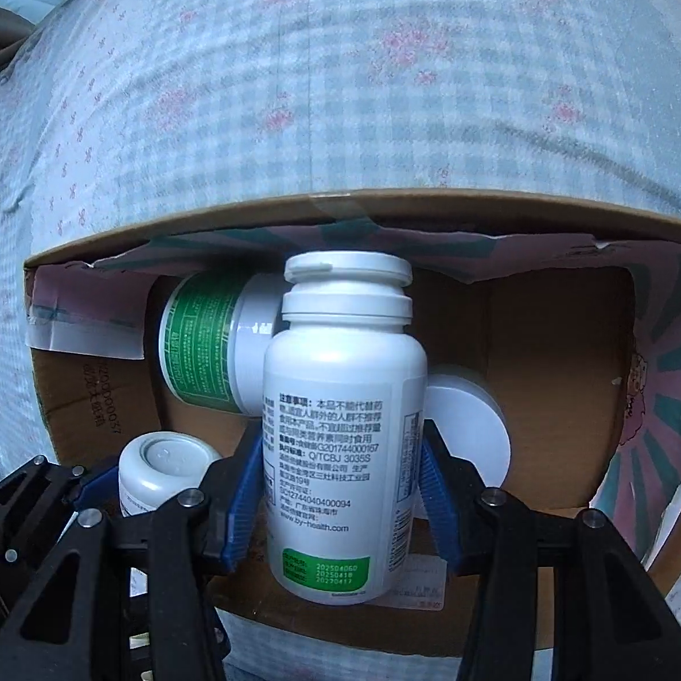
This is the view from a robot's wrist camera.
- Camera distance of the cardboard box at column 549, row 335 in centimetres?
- 14.9 centimetres
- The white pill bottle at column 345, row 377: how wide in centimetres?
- 4.3 centimetres
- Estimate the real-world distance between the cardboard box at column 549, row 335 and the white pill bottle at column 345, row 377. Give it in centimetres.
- 12.1 centimetres
